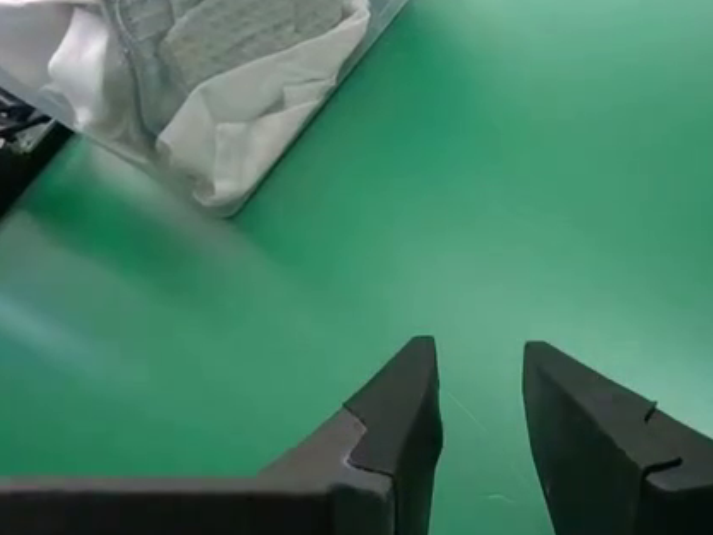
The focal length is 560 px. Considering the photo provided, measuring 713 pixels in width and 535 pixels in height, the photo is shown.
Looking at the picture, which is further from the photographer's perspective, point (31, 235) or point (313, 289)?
point (31, 235)

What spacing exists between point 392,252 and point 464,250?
0.115ft

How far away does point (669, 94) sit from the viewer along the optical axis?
18.2 centimetres

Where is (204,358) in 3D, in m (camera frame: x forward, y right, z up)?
(0.272, -0.071, -0.043)

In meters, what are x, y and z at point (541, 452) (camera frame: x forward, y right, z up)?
(0.089, 0.031, -0.031)

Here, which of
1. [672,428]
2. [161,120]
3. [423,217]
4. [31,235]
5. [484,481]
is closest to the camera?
[672,428]

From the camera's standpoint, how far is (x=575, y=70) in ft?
0.71

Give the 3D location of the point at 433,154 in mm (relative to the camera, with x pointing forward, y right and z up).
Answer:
(245, 35, 50)

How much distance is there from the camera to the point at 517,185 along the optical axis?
0.671 feet

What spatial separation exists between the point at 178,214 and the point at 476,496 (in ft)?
0.93

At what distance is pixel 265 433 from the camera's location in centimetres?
22.1

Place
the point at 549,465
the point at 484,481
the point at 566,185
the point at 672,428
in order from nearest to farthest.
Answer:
1. the point at 672,428
2. the point at 549,465
3. the point at 484,481
4. the point at 566,185

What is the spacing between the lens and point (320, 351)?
0.741 feet

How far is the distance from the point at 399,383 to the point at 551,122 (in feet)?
0.54

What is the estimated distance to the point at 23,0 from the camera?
245 mm

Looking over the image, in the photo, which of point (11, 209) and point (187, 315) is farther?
point (11, 209)

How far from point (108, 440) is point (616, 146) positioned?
267mm

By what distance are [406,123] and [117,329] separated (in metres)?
0.21

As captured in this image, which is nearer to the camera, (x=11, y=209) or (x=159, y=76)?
(x=159, y=76)

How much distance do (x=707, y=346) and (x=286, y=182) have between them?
0.23 meters

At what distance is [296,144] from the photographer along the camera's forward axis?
0.33m

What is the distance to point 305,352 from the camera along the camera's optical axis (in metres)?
0.23

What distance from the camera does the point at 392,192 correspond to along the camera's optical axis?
0.25 meters
